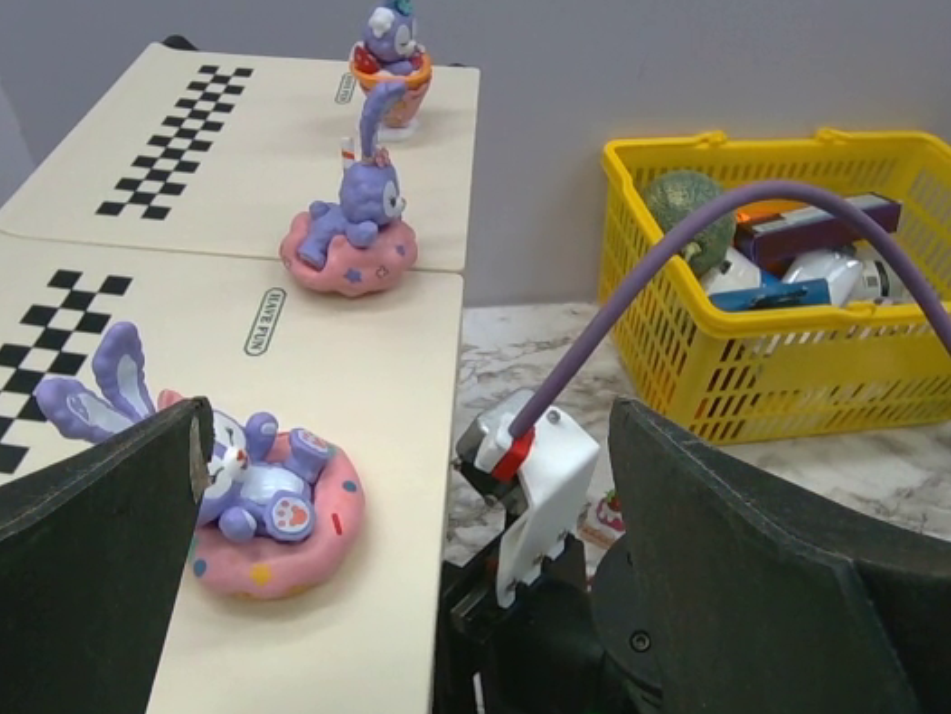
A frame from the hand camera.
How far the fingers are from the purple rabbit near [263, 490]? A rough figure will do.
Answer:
0.10 m
